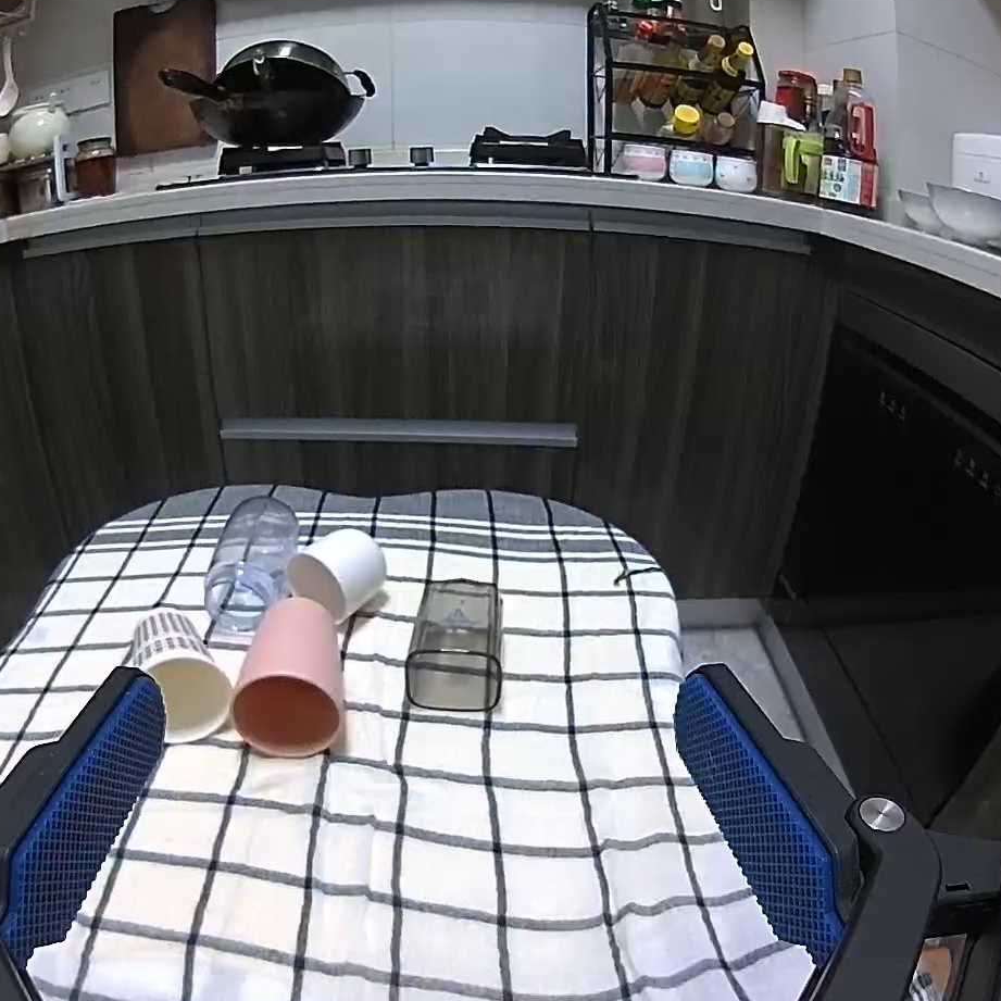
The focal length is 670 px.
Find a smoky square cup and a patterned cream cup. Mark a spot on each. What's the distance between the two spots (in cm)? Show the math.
Smoky square cup: pixel (459, 643), depth ≈ 52.9 cm
Patterned cream cup: pixel (184, 671), depth ≈ 42.3 cm
Difference in the image plane ≈ 19.1 cm
Depth difference = 52.9 − 42.3 = 10.6 cm
Total distance = √(difference in the image plane² + depth difference²) = √(19.1² + 10.6²) = 21.8 cm
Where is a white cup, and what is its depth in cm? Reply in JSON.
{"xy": [339, 573], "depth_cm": 52.6}
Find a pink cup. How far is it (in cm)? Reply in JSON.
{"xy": [292, 665], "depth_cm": 41.0}
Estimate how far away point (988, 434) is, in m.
0.53
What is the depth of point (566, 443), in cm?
106.9
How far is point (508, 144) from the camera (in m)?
1.05
